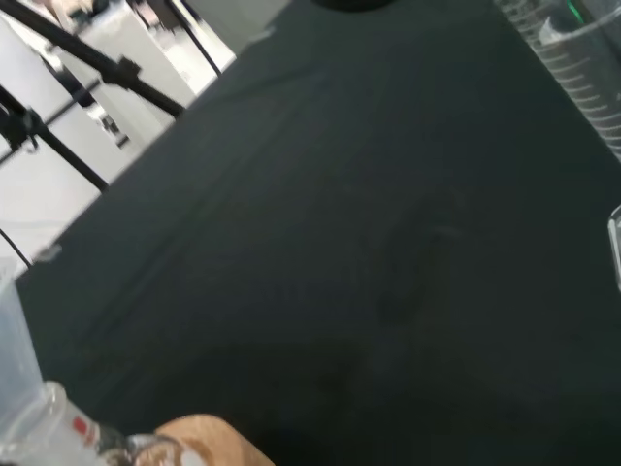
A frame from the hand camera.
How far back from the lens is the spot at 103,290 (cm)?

The depth is 45.8 cm.

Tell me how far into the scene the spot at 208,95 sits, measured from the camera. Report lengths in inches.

I'd estimate 28.8 in.

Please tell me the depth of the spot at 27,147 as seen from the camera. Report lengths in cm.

Depth: 82.1 cm.

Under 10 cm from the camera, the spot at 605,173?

no

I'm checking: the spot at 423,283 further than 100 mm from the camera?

yes

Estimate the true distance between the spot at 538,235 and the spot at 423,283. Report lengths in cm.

About 5.3 cm, straight-line.

